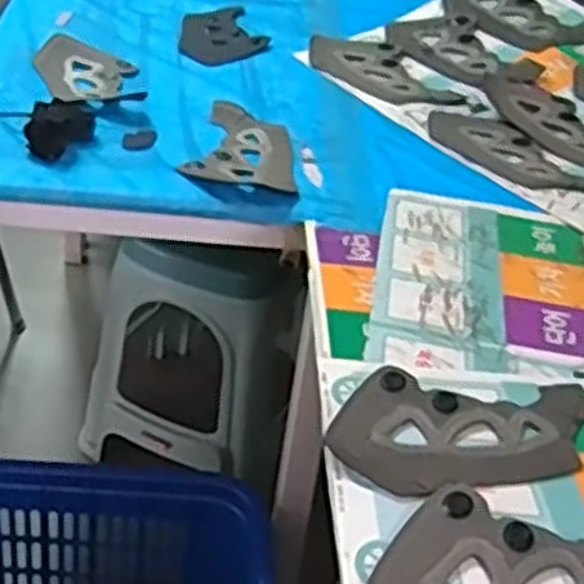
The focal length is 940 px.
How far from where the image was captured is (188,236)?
107.4cm

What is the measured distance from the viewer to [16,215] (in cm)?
103.4

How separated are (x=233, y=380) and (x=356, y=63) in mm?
535

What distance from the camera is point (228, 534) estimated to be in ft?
3.848

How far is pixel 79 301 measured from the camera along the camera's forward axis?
2194mm

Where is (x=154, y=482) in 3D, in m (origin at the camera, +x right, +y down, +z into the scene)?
(-0.180, 0.248, 1.218)

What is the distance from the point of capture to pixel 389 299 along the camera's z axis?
34.47 inches

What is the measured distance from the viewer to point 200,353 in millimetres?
1979

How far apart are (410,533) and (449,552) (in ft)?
0.089

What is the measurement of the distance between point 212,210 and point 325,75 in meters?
0.399

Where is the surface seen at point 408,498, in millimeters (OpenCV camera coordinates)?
(80, 143, 670)

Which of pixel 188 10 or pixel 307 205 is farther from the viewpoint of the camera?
pixel 188 10

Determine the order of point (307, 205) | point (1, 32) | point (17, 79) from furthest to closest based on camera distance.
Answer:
point (1, 32) → point (17, 79) → point (307, 205)

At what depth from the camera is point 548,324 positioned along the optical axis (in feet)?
2.892

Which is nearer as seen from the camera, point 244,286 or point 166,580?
point 166,580

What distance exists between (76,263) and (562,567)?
1.739 m

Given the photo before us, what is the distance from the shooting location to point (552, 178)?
3.698 feet

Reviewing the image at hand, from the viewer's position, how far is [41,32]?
4.234ft

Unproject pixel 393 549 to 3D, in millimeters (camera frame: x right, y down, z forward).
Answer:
(66, 169, 632)

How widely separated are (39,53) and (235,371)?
593 millimetres

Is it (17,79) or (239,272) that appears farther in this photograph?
(239,272)

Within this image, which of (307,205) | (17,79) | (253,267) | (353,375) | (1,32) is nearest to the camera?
(353,375)

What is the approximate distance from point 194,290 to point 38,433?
2.007ft
